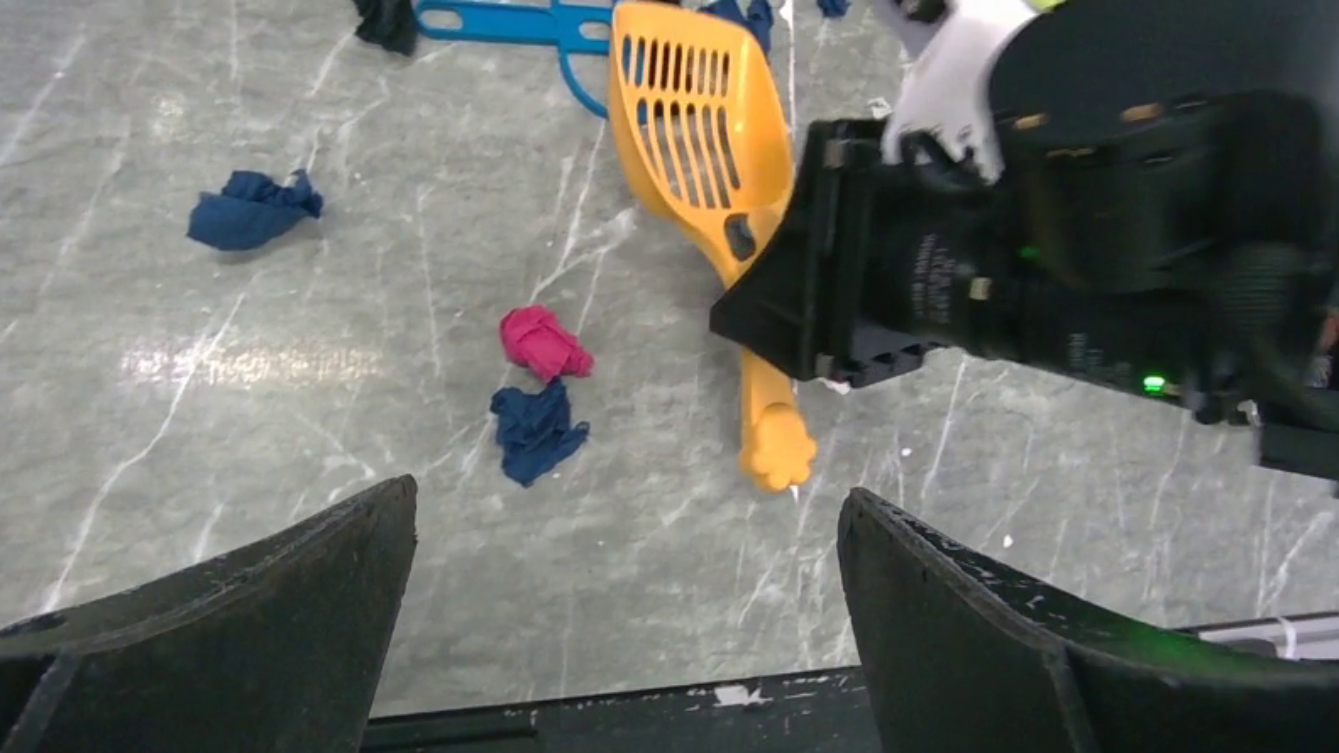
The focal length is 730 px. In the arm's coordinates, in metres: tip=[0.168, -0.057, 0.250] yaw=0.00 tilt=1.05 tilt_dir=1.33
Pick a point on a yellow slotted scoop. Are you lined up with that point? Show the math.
Yellow slotted scoop: pixel (694, 102)
Going straight down, the gripper lands at: (460, 492)
Offset right in the image ≈ 0.102 m
Offset up in the image ≈ 0.201 m
Image right, in the arm's axes = (cos(yaw), sin(yaw)) = (cos(0.00), sin(0.00)) = (1.000, 0.000)
Image up, in the arm's axes = (-sin(yaw), cos(yaw)) = (0.000, 1.000)
Move = offset right · image right + offset up · image up = 0.102 · (1.000, 0.000) + 0.201 · (0.000, 1.000) = (0.102, 0.201) m
New position = tip + move = (0.168, -0.057) + (0.102, 0.201) = (0.270, 0.144) m
Distance to move = √(0.102² + 0.201²) = 0.225 m
Lined up (within 0.02 m)? 0.225 ≥ 0.02, so no
